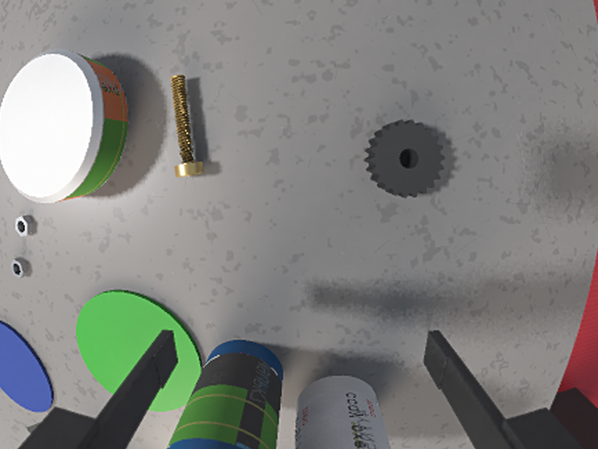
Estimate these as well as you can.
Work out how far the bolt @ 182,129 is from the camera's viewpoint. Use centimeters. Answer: 16.2 cm from the camera.
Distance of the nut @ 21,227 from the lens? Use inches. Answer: I'd say 7.2 in.
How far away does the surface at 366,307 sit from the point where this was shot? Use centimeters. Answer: Roughly 19.0 cm from the viewpoint.
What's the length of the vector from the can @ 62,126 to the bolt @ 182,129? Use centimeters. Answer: ~6.5 cm
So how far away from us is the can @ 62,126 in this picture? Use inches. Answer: Looks like 5.4 in.
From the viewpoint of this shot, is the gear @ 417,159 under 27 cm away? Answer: yes
